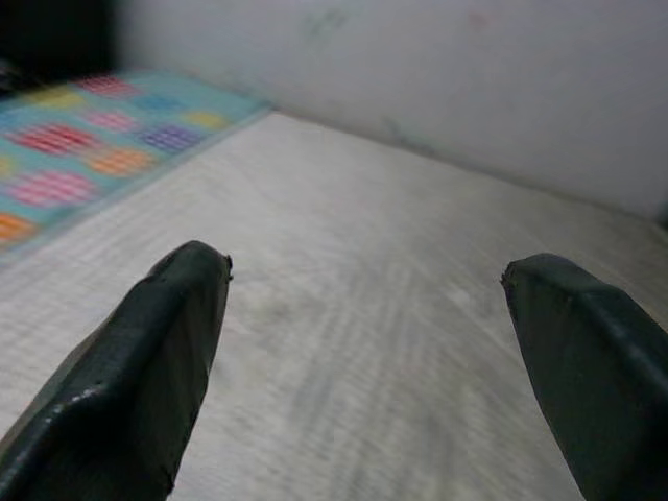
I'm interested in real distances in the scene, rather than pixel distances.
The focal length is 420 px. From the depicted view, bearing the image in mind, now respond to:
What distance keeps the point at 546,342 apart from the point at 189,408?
0.071 m

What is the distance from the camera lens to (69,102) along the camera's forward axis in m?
1.006

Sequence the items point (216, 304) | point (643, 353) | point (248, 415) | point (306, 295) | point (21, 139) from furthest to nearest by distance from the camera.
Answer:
point (21, 139)
point (306, 295)
point (248, 415)
point (216, 304)
point (643, 353)

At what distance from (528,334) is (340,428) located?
0.421m

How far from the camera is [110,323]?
64 millimetres

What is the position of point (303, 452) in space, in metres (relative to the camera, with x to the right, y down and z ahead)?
(-0.031, 0.213, 0.441)

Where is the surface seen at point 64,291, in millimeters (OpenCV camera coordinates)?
(-348, 58, 551)

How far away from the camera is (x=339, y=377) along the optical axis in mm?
528

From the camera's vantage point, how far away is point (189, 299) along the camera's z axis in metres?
0.074

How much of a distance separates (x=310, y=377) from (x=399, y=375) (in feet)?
0.386

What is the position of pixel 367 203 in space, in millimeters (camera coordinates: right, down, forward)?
(74, -94, 911)

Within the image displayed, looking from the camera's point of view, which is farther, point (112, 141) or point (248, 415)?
point (112, 141)

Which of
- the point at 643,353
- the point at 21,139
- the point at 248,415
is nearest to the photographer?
the point at 643,353

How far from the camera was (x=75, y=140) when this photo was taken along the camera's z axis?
2.895 feet

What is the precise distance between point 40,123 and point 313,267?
692 mm

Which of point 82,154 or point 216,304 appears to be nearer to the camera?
point 216,304

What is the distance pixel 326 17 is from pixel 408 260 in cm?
77.6

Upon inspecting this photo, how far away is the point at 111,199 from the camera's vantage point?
74.7 cm

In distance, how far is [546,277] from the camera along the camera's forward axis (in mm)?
86

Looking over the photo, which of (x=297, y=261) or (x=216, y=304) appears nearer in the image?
(x=216, y=304)

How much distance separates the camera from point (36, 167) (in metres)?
0.776

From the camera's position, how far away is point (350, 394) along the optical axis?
51.2 centimetres

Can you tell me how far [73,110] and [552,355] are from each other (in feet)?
3.788
